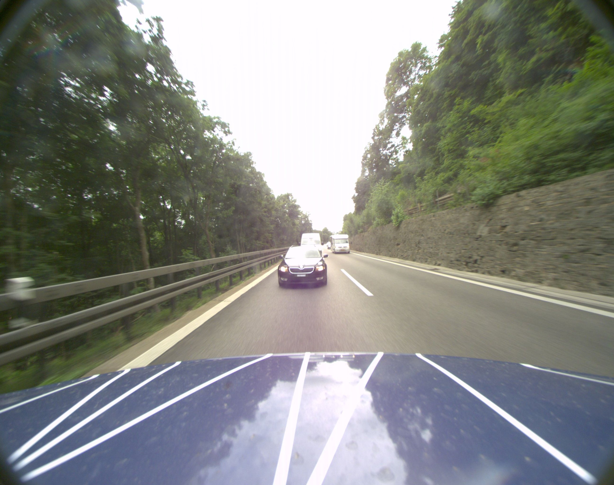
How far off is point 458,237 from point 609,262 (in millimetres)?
5409

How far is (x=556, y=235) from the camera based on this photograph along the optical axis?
6.17 meters

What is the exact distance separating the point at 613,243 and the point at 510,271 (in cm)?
252

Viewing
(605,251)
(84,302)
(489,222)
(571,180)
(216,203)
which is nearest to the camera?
(84,302)

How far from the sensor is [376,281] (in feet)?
29.1

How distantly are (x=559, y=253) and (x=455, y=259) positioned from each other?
4.14 metres

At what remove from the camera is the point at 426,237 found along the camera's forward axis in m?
13.2

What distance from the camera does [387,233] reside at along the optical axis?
803 inches

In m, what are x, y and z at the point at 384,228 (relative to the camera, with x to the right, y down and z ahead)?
(7.69, -1.65, 21.78)

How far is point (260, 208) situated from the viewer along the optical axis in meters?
30.1

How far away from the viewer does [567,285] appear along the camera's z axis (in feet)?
18.4

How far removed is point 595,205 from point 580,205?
32 cm

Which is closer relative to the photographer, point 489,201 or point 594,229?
point 594,229

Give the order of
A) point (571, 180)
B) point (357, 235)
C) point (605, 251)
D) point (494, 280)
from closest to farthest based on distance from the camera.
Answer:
point (605, 251) < point (571, 180) < point (494, 280) < point (357, 235)

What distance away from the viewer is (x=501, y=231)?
8.02 metres

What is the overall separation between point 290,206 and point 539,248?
48.0 metres

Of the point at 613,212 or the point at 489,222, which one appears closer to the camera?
the point at 613,212

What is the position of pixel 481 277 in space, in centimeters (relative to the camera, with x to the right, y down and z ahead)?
(674, 129, 839)

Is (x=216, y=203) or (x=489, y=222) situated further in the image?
(x=216, y=203)

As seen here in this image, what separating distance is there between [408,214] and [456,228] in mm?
7874

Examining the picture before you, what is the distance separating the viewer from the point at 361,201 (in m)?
51.6

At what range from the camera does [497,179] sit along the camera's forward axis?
8.94 m

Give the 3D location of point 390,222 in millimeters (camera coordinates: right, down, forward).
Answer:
(8143, -2195, 21439)
